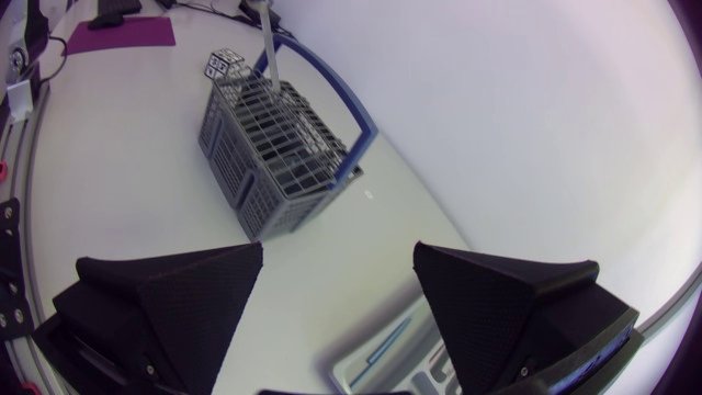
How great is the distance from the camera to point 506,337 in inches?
1.63

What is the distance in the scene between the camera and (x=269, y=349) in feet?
0.791

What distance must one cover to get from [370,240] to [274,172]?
0.259 meters

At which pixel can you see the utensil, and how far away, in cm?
(267, 46), 28.8 cm

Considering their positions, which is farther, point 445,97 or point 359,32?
point 359,32

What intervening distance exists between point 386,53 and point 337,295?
717 millimetres

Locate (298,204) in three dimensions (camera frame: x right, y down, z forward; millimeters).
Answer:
(-46, 21, 269)

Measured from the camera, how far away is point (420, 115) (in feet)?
2.314

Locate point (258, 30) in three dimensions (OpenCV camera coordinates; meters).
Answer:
(-0.329, -0.617, 0.818)

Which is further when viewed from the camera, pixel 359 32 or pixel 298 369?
pixel 359 32

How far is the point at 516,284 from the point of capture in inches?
1.66

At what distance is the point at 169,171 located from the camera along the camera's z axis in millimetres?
302

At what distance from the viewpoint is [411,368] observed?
0.278m

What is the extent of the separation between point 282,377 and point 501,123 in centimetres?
72.5

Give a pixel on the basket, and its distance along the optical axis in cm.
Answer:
(259, 164), 25.8 cm

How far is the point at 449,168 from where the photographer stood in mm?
686

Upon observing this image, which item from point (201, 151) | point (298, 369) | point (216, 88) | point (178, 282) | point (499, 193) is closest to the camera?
point (178, 282)

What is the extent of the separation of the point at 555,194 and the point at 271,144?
0.703 m

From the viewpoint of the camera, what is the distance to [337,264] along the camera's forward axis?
379 mm
